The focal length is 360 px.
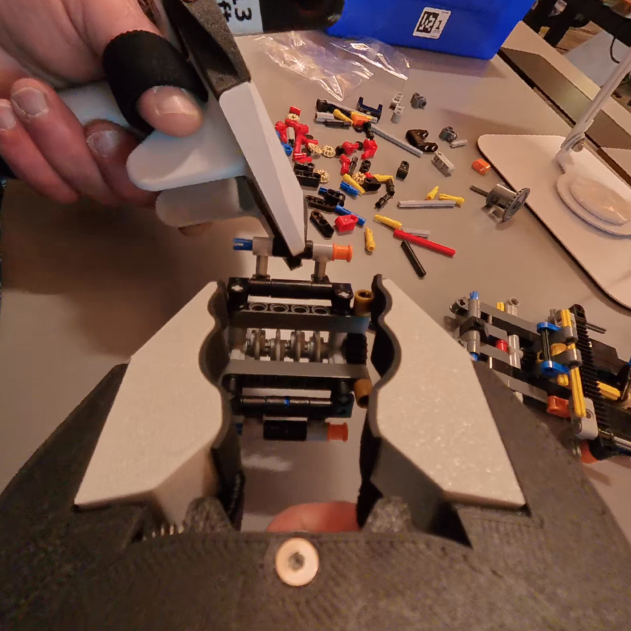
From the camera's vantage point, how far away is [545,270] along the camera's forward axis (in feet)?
0.959

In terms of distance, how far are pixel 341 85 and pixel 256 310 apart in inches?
13.13

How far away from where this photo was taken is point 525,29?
2.212 ft

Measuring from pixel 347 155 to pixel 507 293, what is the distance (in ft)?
0.554

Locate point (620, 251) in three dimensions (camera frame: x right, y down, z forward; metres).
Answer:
(0.269, -0.057, 0.330)

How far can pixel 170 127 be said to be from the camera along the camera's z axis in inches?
5.24

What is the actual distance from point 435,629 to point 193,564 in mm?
32

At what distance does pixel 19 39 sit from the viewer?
14.0 centimetres

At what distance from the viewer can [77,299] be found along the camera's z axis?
0.575ft

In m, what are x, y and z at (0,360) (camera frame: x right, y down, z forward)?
(-0.138, 0.020, 0.151)

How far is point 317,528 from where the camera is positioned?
0.485 ft

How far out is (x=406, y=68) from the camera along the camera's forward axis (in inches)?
16.68

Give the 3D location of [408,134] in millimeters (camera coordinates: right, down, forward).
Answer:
(87, -171, 343)

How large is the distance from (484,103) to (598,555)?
20.09 inches

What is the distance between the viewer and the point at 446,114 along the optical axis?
0.399m

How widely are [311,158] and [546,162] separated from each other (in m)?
0.268

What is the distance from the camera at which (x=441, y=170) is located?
1.084 feet
